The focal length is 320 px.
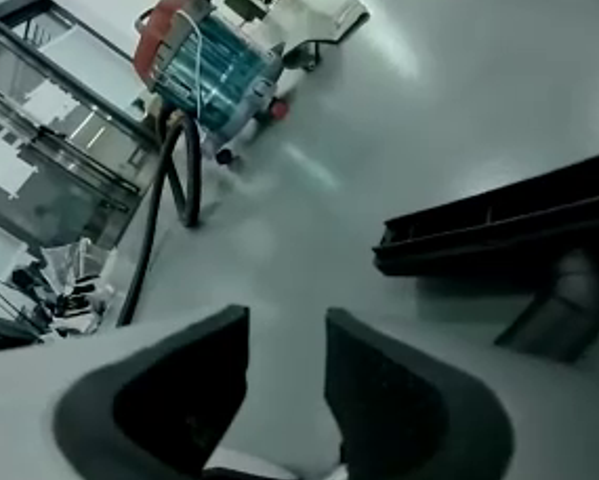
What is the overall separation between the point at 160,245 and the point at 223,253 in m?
0.652

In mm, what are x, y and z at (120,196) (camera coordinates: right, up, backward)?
(-1732, 353, -2814)

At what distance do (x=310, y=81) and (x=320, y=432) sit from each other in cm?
74.6

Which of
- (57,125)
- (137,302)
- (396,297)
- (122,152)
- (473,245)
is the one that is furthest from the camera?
(122,152)

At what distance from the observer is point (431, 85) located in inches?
13.86

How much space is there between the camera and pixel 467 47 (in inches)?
12.65

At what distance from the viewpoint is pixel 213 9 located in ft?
2.254

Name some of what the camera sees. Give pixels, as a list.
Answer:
- nozzle [597, 182]

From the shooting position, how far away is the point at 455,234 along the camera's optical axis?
0.586 ft

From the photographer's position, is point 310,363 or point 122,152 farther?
point 122,152

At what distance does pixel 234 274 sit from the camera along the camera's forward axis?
0.540 m

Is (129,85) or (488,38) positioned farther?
(129,85)

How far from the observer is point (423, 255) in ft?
0.655

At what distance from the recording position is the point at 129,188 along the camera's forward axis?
9.512 ft

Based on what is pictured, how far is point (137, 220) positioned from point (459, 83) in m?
2.560

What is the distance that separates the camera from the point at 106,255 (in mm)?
2092

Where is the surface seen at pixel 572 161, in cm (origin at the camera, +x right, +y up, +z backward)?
(20.0, 4.5, -18.8)
